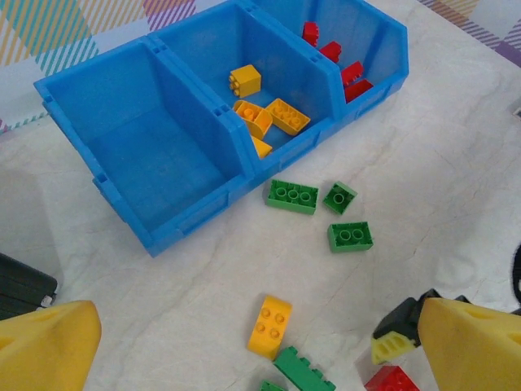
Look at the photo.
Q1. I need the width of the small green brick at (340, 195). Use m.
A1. 0.031 m or so.

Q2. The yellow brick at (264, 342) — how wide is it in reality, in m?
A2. My estimate is 0.030 m.

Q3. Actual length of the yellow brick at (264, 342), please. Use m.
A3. Around 0.060 m long.

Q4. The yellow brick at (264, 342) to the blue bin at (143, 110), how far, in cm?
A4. 37.4 cm or so.

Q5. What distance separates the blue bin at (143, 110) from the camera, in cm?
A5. Close to 49.1 cm.

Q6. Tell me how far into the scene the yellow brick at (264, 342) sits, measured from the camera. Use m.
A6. About 0.334 m.

